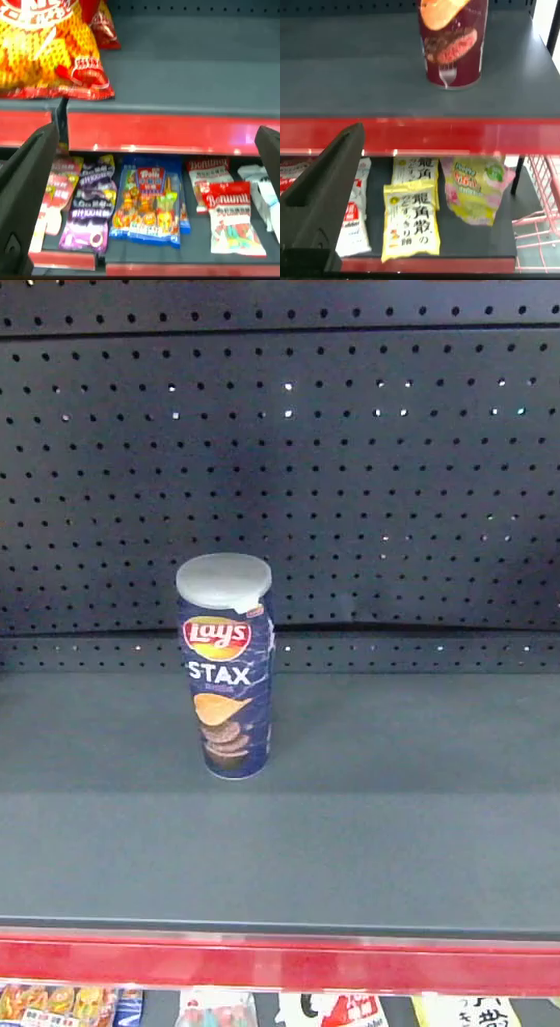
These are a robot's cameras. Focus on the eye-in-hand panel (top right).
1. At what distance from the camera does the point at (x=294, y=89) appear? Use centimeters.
About 31.8 centimeters
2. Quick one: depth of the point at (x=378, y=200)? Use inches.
About 26.3 inches
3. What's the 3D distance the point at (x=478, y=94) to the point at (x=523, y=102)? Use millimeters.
About 48 millimeters
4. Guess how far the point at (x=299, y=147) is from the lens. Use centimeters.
About 28.6 centimeters
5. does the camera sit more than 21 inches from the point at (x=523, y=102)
No
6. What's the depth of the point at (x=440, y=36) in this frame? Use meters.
About 0.248 meters
